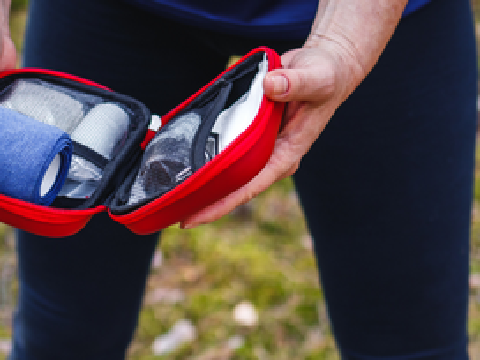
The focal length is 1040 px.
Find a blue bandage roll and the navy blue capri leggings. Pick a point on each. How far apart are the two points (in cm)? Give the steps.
Blue bandage roll: pixel (9, 154), depth ≈ 69.4 cm
Navy blue capri leggings: pixel (346, 209), depth ≈ 77.3 cm
Difference in the image plane ≈ 23.9 cm
Depth difference = 77.3 - 69.4 = 7.9 cm
Total distance = sqrt(difference in the image plane^2 + depth difference^2) = sqrt(23.9^2 + 7.9^2) = 25.2 cm
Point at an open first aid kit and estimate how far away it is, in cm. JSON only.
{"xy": [103, 150], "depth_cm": 75.5}
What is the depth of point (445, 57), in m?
0.750
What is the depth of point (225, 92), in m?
0.731
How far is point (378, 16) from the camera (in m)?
0.692
